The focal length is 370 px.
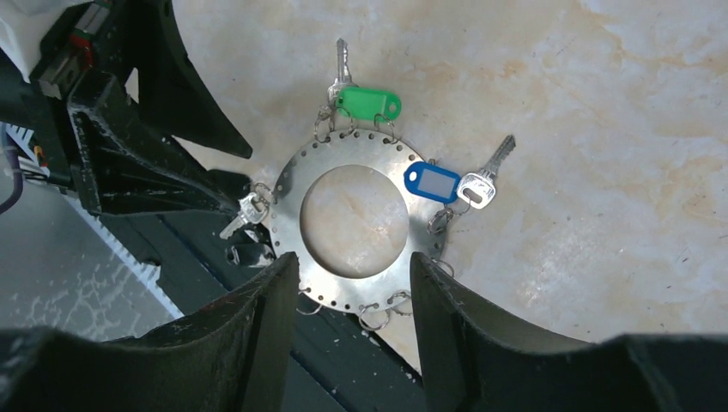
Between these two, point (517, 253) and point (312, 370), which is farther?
point (312, 370)

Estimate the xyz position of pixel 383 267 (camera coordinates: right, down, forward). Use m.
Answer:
(0.015, 0.045, 0.283)

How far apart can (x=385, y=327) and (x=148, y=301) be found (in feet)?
0.763

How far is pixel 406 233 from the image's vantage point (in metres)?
0.275

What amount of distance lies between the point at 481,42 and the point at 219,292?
0.287m

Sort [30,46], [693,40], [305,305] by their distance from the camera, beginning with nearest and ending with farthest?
[30,46]
[693,40]
[305,305]

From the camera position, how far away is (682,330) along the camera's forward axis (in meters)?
0.227

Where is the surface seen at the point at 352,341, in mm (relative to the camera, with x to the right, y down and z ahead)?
(-9, 106, 295)

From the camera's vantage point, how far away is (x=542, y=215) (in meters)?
0.245

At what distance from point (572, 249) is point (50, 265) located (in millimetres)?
495

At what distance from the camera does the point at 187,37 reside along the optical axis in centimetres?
31.8

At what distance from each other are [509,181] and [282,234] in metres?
0.176

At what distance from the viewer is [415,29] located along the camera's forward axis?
0.849ft

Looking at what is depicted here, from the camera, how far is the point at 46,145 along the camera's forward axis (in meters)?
0.181

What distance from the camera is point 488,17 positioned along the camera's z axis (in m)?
0.244

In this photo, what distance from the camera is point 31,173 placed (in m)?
0.389

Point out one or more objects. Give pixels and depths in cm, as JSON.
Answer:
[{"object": "blue-tagged key", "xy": [432, 182], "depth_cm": 25.2}, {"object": "green-tagged key", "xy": [367, 104], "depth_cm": 26.9}]

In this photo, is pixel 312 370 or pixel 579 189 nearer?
pixel 579 189
